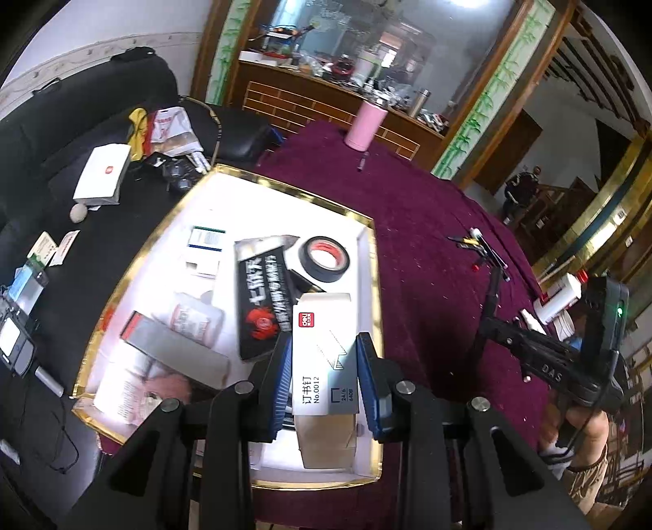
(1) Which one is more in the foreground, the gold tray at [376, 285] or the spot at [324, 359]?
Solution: the spot at [324, 359]
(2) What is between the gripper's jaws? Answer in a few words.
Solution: A small white box
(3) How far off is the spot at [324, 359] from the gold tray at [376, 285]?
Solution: ~16.9 cm
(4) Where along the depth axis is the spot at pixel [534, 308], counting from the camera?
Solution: ~50.8 cm
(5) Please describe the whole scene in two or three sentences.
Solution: A gripper reaches into a white tray with a gold rim that holds boxes, a roll of tape and other small items. The tray rests partly on a table covered with a dark purple cloth, next to a black leather seat with more things on it. A large mirror hangs behind the table, and a person's hand is holding another device on the right.
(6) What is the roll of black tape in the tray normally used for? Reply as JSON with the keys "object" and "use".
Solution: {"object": "roll of black tape", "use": "sticking, sealing or wrapping things"}
